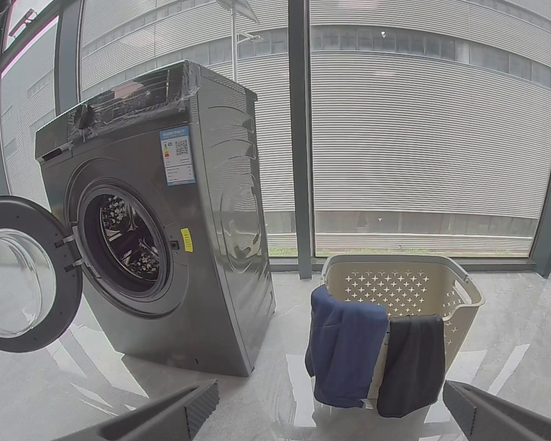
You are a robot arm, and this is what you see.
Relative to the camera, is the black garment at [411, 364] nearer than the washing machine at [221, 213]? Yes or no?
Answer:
Yes.
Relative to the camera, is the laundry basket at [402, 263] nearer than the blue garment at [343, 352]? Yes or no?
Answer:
No.
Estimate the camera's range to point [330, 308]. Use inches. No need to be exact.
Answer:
Estimated at 18 inches.
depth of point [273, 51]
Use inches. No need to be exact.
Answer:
It's about 42 inches away.
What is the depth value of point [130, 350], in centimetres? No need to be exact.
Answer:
About 78 centimetres from the camera.
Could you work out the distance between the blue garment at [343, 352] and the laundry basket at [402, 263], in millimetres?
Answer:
It comes to 351 millimetres.
